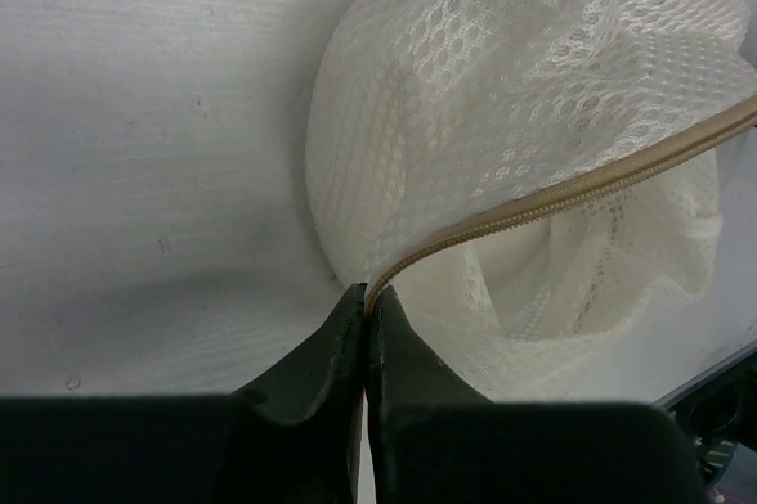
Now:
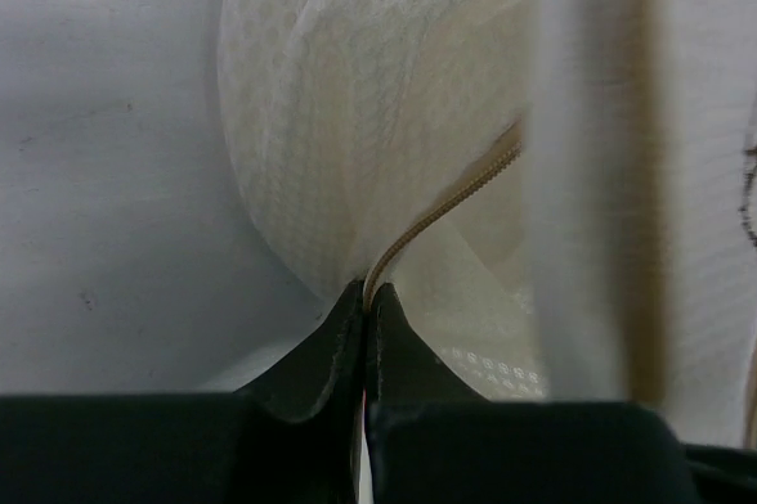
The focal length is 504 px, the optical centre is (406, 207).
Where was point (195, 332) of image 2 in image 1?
[239, 280]
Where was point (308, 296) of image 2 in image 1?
[327, 259]
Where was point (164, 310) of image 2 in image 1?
[217, 260]
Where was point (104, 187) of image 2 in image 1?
[179, 161]
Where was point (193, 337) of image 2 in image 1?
[237, 284]
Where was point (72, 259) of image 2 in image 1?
[155, 214]
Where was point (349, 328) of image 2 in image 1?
on the gripper
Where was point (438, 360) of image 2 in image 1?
on the gripper
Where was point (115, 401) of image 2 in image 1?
on the gripper
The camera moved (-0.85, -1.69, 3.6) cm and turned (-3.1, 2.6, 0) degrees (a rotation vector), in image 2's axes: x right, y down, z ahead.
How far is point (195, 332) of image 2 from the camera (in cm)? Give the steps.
Match in image 1: (239, 280)
Lens distortion: small
With the camera's turn undone = (239, 280) rotated by (3.1, -2.6, 0) degrees = (214, 253)
Parallax in y = 253 − 332 = -79 px
Pixels from centre = 253 − 207 = 46 px
Depth = (focal length × move down − pixels from centre × move ahead) / parallax = (504 × (-1.69) − 46 × 3.6) / (-79) = (-851.76 − 165.6) / (-79) = -1017.36 / (-79) = 12.9 cm
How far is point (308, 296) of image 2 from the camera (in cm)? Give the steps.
Match in image 1: (327, 259)
Lens distortion: small
With the camera's turn undone = (327, 259) rotated by (3.1, -2.6, 0) degrees = (304, 232)
Parallax in y = 232 − 296 = -64 px
Pixels from centre = 232 − 207 = 25 px
Depth = (focal length × move down − pixels from centre × move ahead) / parallax = (504 × (-1.69) − 25 × 3.6) / (-64) = (-851.76 − 90) / (-64) = -941.76 / (-64) = 14.7 cm
